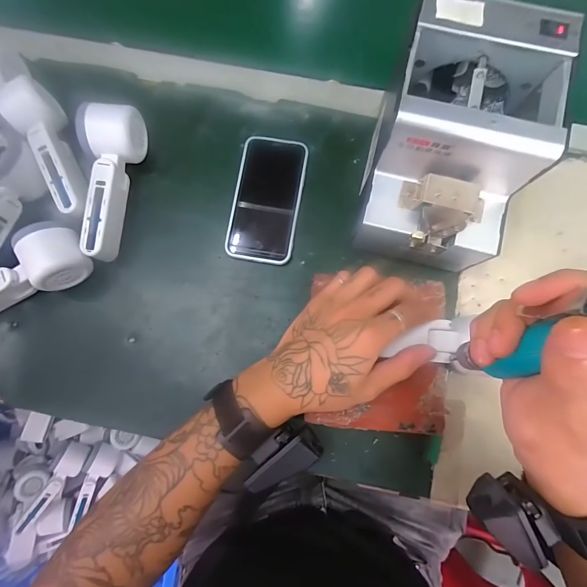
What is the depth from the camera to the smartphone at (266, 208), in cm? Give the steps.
Opposite edges: (278, 138), (256, 261)
Real size across the view: about 14.1 cm
Size in pixels = sqrt((278 - 256)^2 + (261 - 138)^2) = 125 px
Focal length: about 340 px
Distance = focal length * real size / size in pixels = 340 * 14.1 / 125 = 38.4 cm
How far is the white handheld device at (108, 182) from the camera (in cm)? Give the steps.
Opposite edges: (108, 103), (113, 260)
Real size across the view: about 17.1 cm
Size in pixels = sqrt((113 - 108)^2 + (260 - 103)^2) = 157 px
Distance = focal length * real size / size in pixels = 340 * 17.1 / 157 = 37.0 cm
